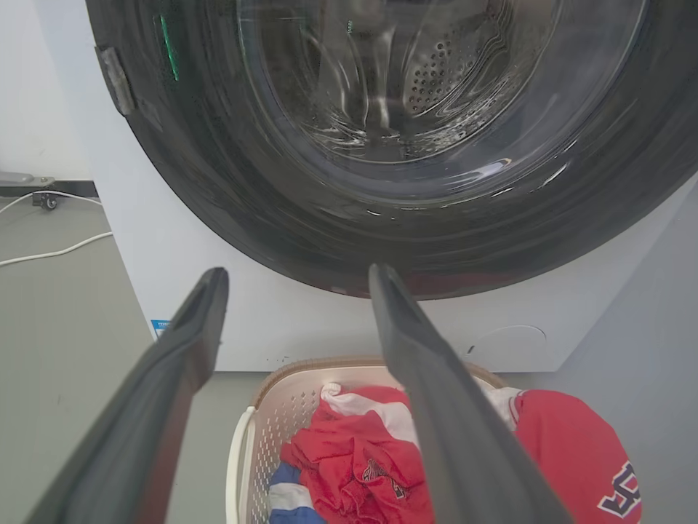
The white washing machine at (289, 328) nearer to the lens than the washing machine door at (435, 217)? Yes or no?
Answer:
no
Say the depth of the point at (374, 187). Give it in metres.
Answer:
0.367 metres
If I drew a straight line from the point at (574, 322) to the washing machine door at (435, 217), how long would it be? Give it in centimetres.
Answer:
30.5 centimetres
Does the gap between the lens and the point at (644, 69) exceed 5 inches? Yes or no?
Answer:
yes
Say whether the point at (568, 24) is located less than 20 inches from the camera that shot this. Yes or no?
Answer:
yes
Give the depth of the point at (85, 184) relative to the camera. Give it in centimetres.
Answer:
92.0 centimetres
